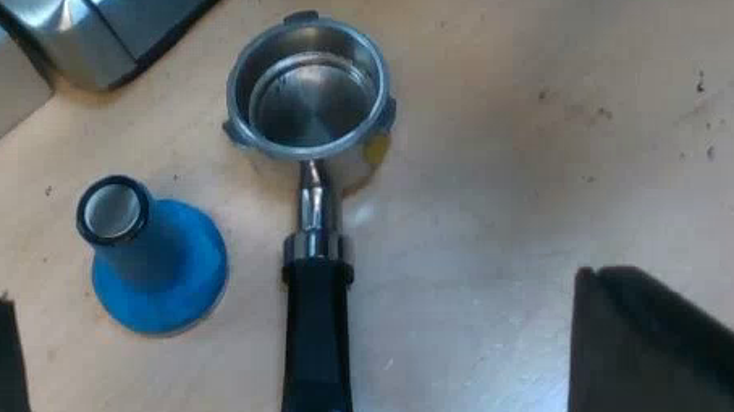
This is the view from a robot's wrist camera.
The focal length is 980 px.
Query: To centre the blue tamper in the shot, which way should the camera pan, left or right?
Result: Left.
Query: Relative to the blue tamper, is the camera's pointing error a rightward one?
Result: Yes.
